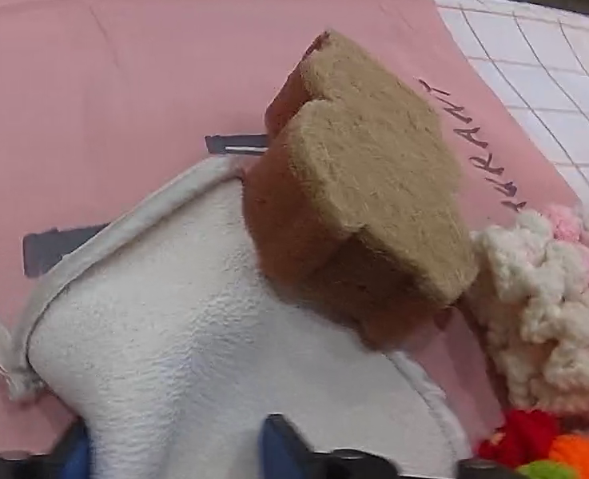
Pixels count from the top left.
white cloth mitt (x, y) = (185, 348)
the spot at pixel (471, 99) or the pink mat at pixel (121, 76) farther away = the spot at pixel (471, 99)
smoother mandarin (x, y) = can't see any smoother mandarin
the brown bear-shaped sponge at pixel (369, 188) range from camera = 6.8 in
